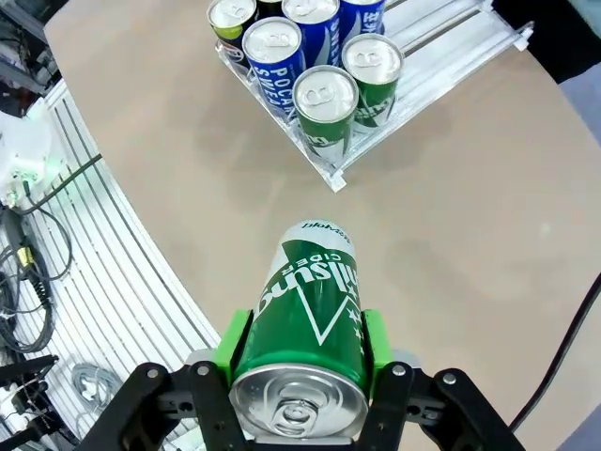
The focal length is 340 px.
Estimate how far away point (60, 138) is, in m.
0.583
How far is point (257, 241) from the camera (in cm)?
39.6
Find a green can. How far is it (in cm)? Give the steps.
Pixel: (326, 93)
Edges: (296, 108), (353, 119)
Apparent size = √((353 − 296)² + (119 − 108)²) = 58 px
Actual size ≈ 4.7 cm
Depth = focal length × actual size / apparent size = 340 × 4.7 / 58 = 27.6 cm
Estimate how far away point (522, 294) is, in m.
0.356
